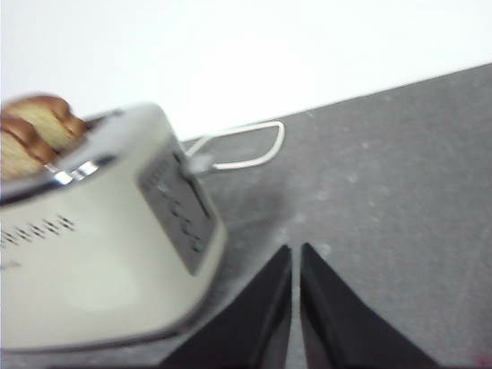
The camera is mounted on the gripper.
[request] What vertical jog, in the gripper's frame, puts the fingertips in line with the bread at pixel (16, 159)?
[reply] 1.8 inches down
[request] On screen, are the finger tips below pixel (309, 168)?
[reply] yes
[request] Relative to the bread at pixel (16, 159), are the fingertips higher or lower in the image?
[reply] lower
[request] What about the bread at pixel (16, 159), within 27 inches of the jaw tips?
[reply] yes
